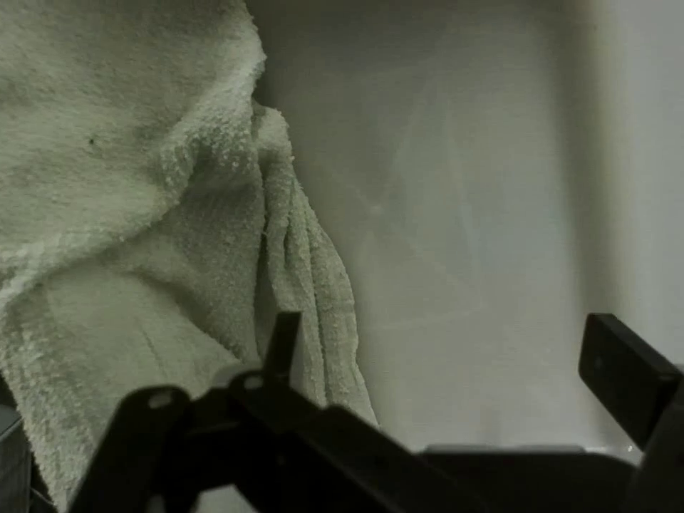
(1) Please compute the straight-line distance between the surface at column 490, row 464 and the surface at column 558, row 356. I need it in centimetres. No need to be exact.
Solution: ~20 cm.
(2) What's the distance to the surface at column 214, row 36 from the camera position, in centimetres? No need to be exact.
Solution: ~23 cm.
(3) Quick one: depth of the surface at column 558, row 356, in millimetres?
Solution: ~275 mm.
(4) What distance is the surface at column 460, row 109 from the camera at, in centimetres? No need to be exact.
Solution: ~24 cm.
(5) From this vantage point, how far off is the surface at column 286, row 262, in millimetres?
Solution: ~273 mm.
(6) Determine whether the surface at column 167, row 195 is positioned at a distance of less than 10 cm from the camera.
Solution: No.
